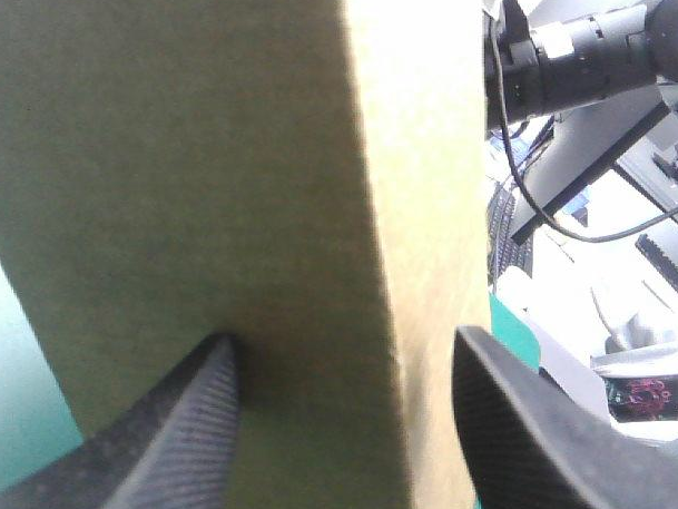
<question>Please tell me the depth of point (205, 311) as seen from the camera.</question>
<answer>12.0 cm or so.</answer>
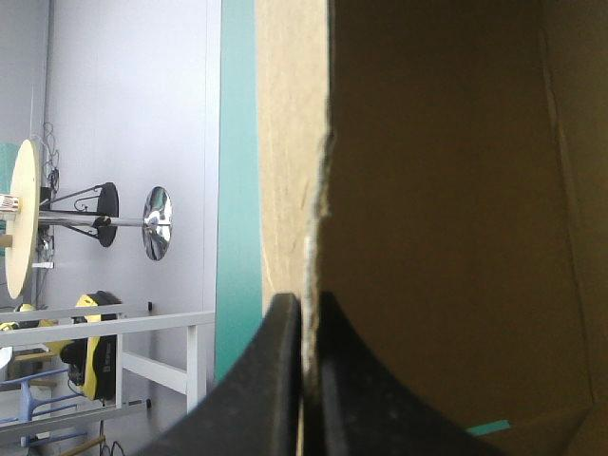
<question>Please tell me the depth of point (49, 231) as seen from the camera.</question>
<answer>415.6 cm or so.</answer>
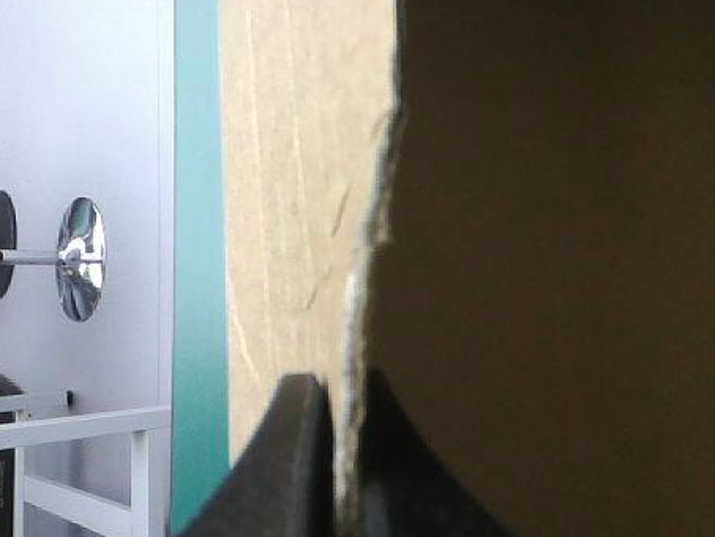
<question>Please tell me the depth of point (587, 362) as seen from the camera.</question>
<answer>19.4 cm or so.</answer>
